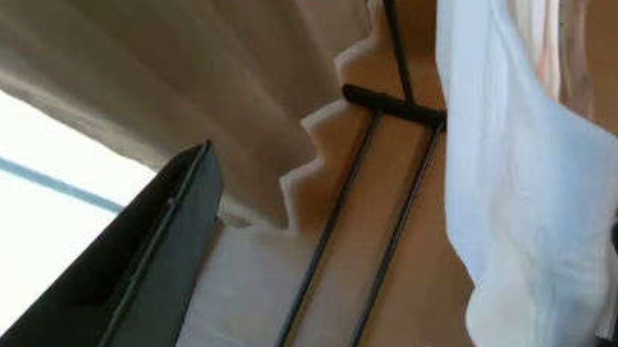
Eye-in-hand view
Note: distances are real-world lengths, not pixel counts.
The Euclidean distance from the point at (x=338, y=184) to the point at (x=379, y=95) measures 26.1 centimeters.
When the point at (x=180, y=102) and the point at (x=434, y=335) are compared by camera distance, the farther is the point at (x=434, y=335).
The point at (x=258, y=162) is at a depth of 111.7 centimeters.
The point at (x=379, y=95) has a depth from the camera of 129.6 centimeters.
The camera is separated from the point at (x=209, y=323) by 125.8 centimeters.
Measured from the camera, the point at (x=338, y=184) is 127.5 centimeters away.
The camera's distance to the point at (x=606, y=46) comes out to 119.7 centimeters.
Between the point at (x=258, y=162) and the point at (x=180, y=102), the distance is 32.5 centimeters.
